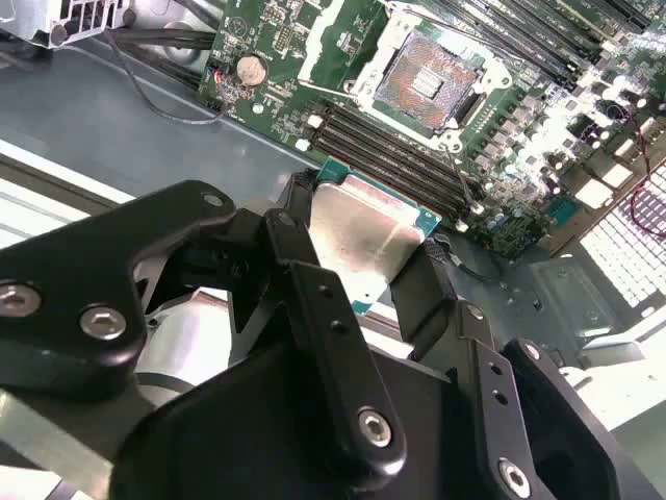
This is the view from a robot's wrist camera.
Q: At which pixel can you see the green motherboard, and how far away, in m?
A: <272, 31>, 0.276 m
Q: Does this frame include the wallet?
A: No
